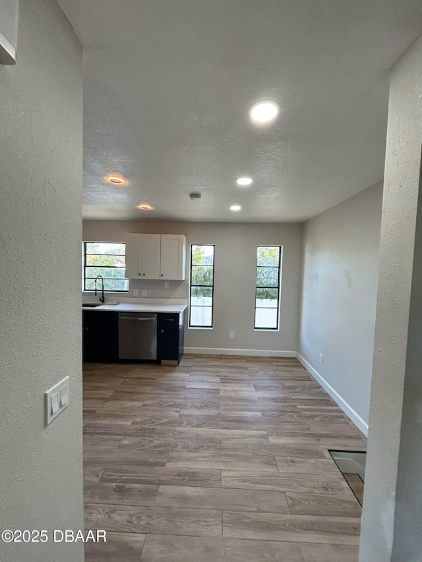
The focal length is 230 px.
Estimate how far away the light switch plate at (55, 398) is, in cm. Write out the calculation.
Edges: (68, 376), (45, 427)
Actual span ≈ 19.3 cm
Apparent span = √((68 - 45)² + (427 - 376)²) = 56 px
Depth = focal length × actual span / apparent span = 230 × 19.3 / 56 = 79.3 cm
